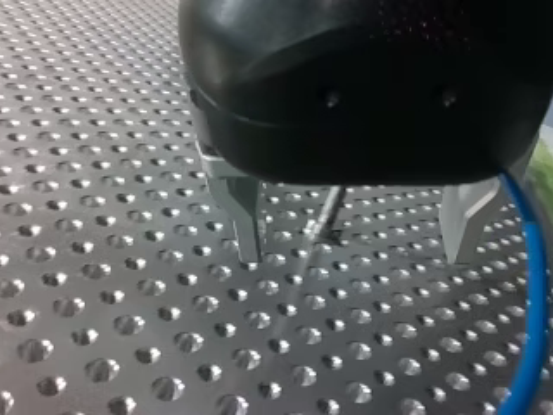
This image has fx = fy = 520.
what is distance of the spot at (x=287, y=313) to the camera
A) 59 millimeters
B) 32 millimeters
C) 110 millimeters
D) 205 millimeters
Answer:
D) 205 millimeters
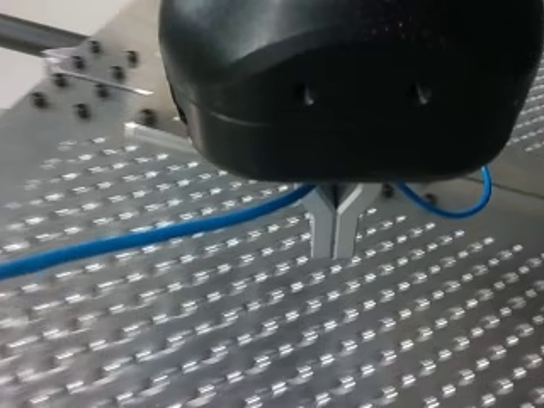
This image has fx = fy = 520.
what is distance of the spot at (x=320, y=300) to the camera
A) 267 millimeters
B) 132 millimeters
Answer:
A) 267 millimeters
